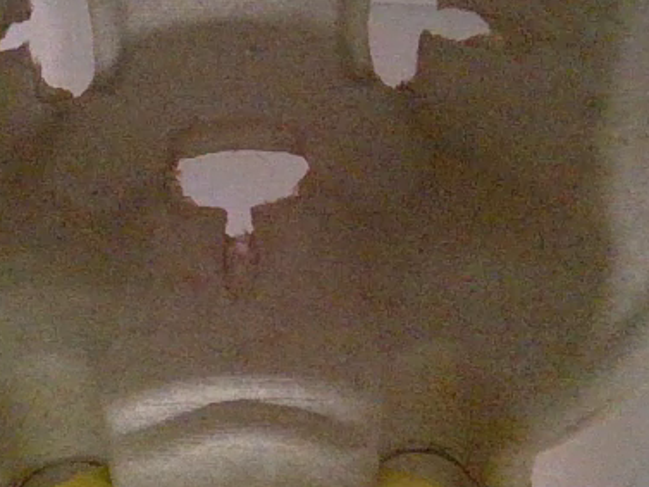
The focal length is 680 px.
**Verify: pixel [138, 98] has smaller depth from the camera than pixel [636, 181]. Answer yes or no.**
no

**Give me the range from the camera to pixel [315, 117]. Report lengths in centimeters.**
The camera is 10.5 cm from pixel [315, 117].

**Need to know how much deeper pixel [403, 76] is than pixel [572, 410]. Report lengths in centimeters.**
Looks like 2.3 cm.

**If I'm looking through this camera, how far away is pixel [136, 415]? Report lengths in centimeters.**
Roughly 7.4 cm.

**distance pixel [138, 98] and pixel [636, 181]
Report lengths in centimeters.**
That's roughly 6.7 cm.

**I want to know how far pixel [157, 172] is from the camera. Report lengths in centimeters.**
About 10.3 cm.

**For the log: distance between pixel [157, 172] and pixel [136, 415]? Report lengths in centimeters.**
Looks like 4.2 cm.

